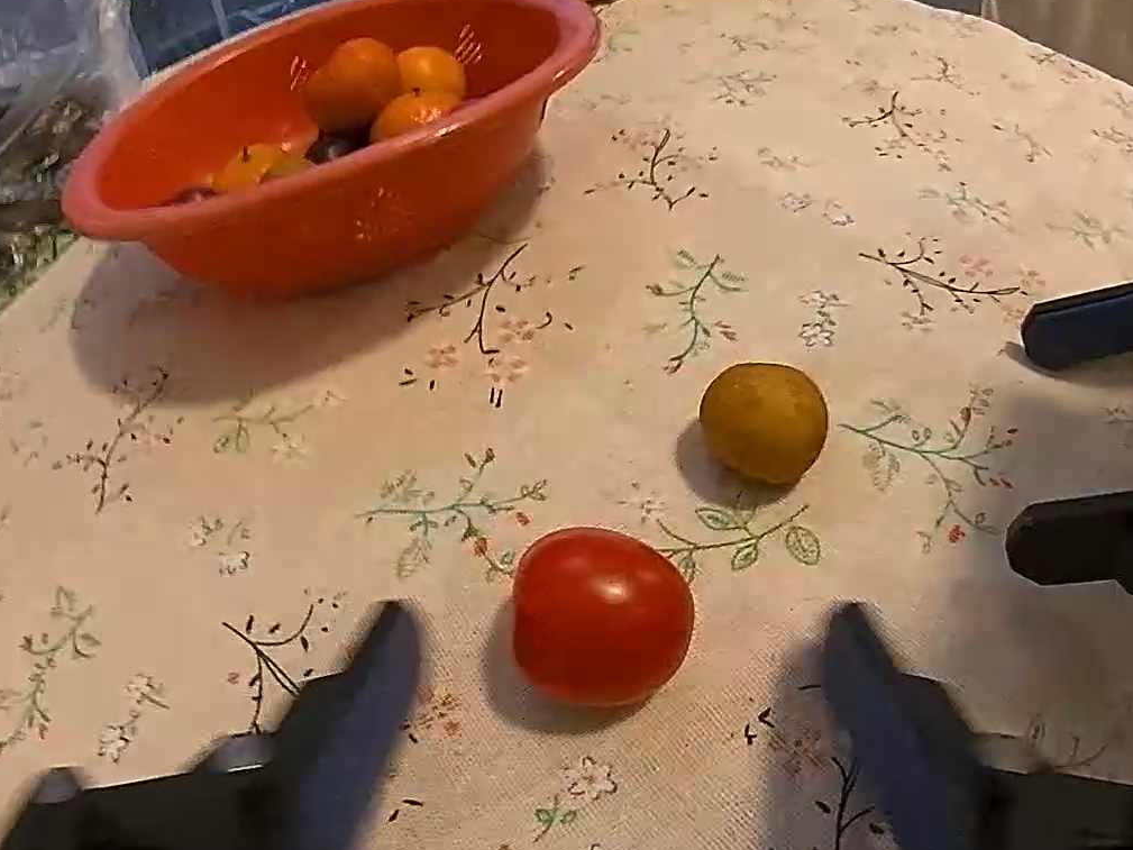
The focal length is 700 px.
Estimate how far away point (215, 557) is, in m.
0.145
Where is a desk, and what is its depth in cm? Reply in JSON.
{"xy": [868, 83], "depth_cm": 28.9}
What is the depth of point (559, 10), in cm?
21.5
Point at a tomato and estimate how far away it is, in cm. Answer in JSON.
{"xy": [601, 618], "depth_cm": 10.7}
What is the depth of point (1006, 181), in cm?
23.2
